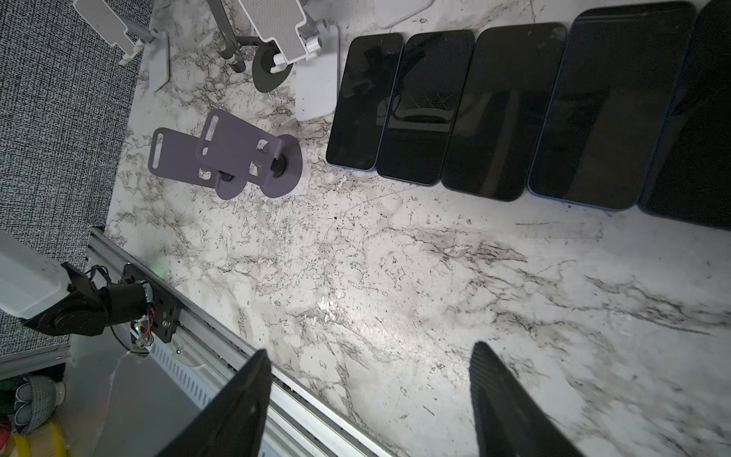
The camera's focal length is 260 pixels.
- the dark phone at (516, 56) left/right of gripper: Right
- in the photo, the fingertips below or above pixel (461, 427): Above
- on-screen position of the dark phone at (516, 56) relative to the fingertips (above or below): Above
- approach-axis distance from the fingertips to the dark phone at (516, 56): 20.3 cm
